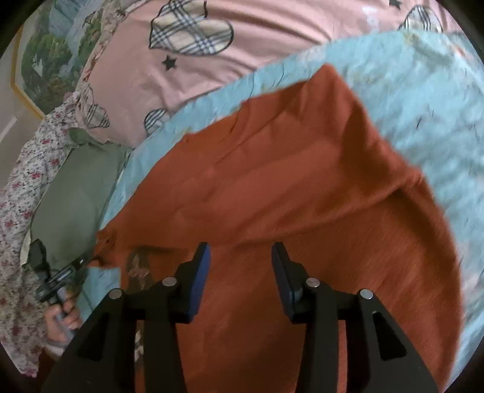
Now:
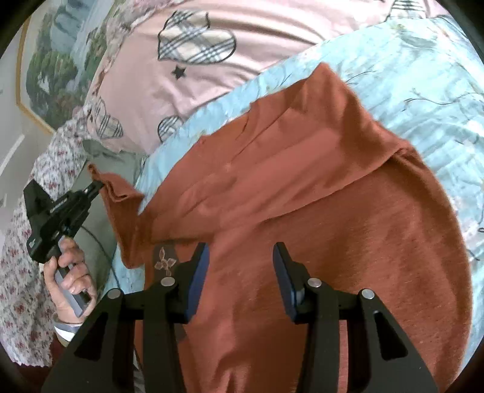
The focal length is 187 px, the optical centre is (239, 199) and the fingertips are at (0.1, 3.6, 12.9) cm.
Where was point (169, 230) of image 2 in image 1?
[146, 236]
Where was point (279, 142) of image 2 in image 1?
[268, 151]
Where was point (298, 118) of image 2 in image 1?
[292, 124]
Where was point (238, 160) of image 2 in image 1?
[222, 165]
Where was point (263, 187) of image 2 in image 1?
[245, 203]
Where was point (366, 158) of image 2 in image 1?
[370, 183]
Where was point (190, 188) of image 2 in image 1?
[170, 191]
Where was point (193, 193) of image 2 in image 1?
[172, 197]
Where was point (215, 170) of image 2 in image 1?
[197, 173]
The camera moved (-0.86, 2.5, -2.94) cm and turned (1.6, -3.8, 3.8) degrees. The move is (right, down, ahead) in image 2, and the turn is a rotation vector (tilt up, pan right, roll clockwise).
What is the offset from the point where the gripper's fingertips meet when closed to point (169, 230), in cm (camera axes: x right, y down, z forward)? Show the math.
In image 1: (146, 236)
Lens distortion: too large to triangulate
Estimated depth ≈ 31.1 cm
Right of the camera ≈ -12.3 cm
Down from the camera ≈ 5.5 cm
From the fingertips = (right, down, depth) - fingertips = (-12.3, 5.5, 31.1) - (0.1, 3.6, 12.9) = (-12.4, 1.9, 18.2) cm
Would the fingertips close on that exact spot? no
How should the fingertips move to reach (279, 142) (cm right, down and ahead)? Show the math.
In image 1: (268, 151)
Lens distortion: too large to triangulate
Estimated depth ≈ 27.4 cm
Right of the camera ≈ 6.1 cm
Down from the camera ≈ -8.8 cm
From the fingertips = (right, down, depth) - fingertips = (6.1, -8.8, 27.4) - (0.1, 3.6, 12.9) = (6.0, -12.4, 14.5) cm
Would the fingertips close on that exact spot? no
